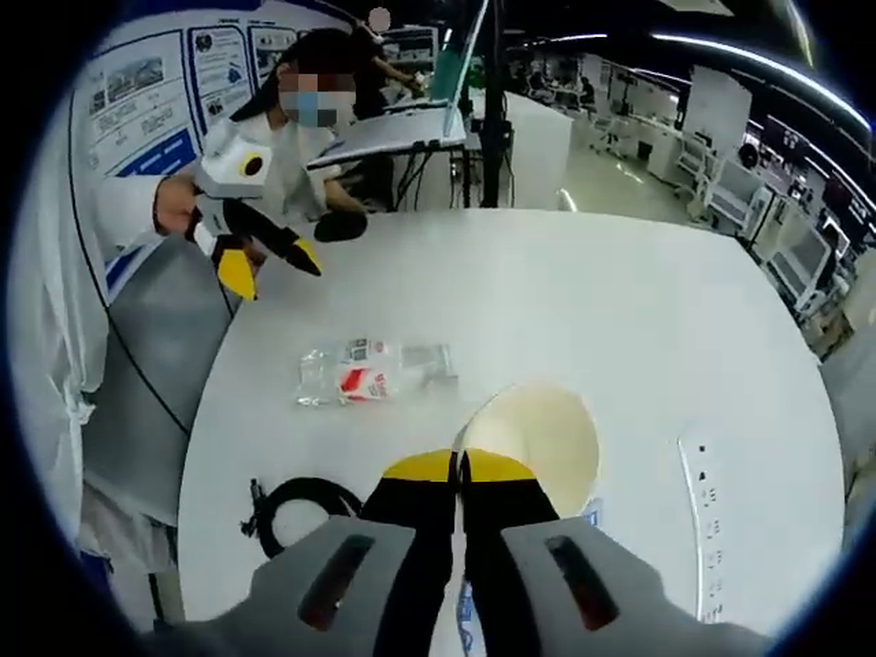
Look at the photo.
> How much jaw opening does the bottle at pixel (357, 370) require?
5.5 cm
